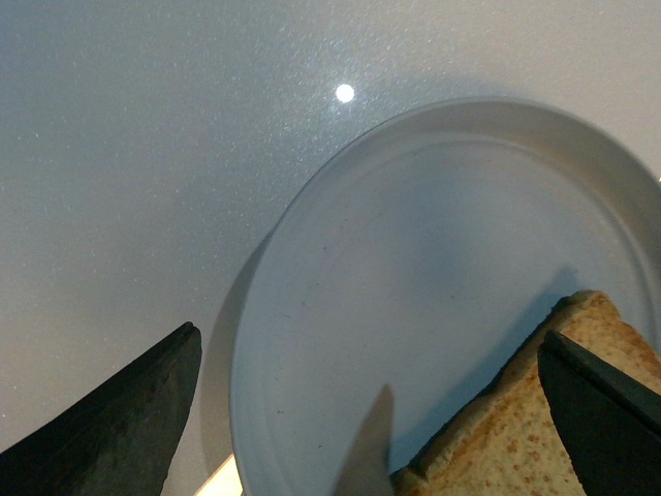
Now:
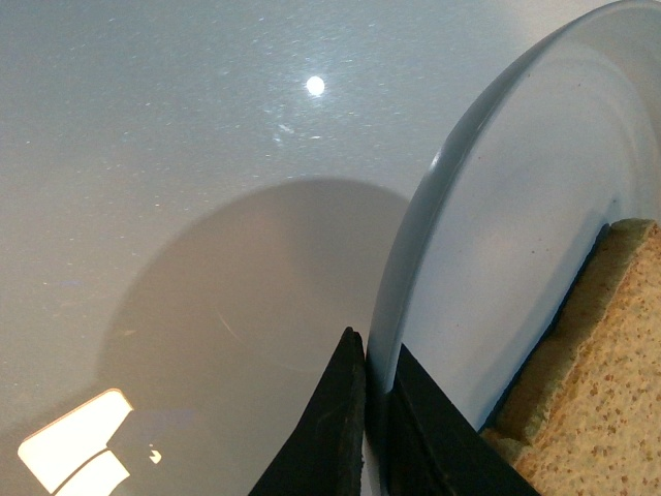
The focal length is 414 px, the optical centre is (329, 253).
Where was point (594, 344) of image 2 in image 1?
moved
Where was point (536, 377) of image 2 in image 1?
moved
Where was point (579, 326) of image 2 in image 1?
moved
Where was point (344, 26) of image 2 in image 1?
out of view
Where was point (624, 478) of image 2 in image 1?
out of view
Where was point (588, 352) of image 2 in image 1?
moved
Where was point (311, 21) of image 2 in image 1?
out of view
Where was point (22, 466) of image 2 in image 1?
out of view
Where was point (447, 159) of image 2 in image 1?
moved
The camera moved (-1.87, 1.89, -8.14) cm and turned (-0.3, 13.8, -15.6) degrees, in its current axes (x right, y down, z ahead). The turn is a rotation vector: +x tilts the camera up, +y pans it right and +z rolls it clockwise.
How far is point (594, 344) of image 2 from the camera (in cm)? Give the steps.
Match in image 1: it moved, so can't triangulate
Depth ≈ 13.1 cm
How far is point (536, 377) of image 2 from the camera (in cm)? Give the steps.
Match in image 1: it moved, so can't triangulate
Depth ≈ 13.4 cm
